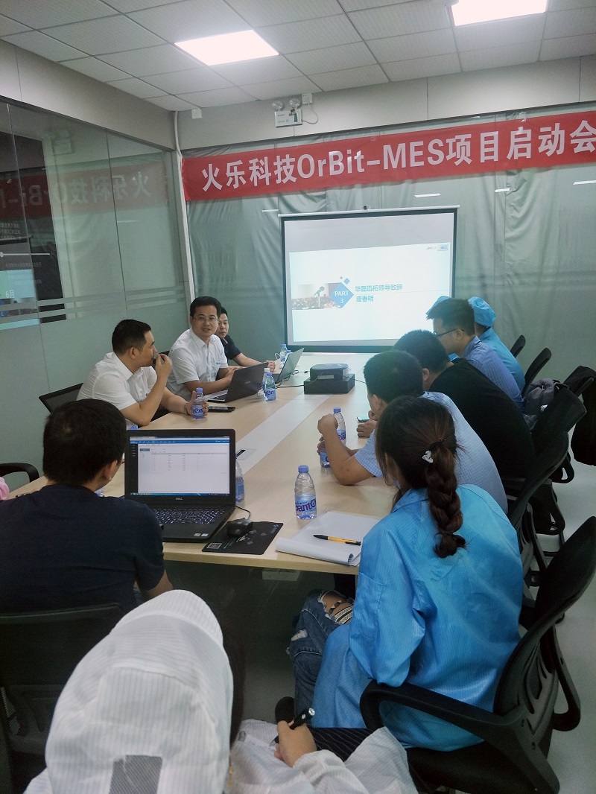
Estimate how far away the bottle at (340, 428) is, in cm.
220.0
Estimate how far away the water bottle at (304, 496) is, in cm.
161.4
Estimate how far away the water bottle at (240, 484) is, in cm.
173.5
